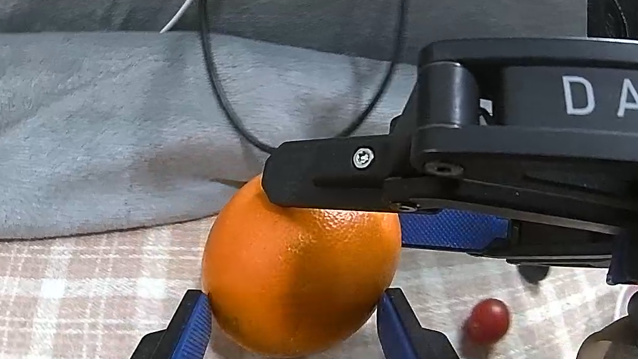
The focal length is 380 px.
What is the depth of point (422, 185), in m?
0.073
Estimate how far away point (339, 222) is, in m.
0.109
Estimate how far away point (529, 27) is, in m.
0.194
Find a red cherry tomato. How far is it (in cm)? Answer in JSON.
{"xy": [488, 322], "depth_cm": 17.0}
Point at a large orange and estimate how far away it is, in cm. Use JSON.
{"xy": [289, 280], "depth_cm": 10.6}
